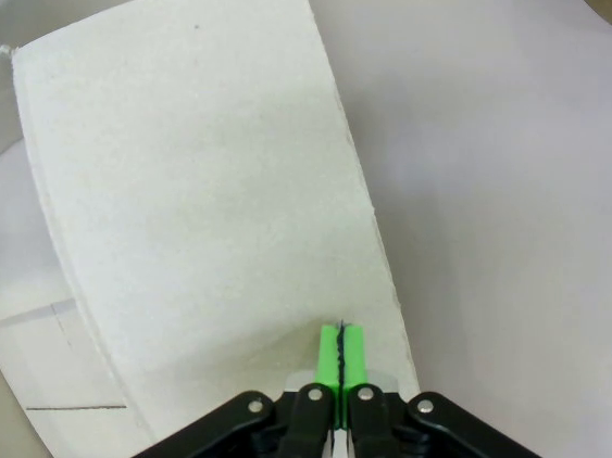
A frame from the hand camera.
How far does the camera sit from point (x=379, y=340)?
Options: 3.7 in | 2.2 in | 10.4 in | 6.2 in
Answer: 6.2 in
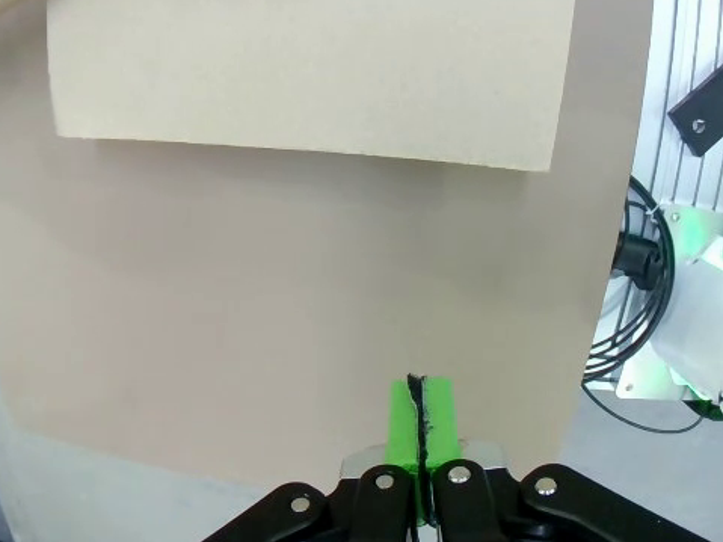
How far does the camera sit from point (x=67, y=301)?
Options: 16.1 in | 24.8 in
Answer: 16.1 in
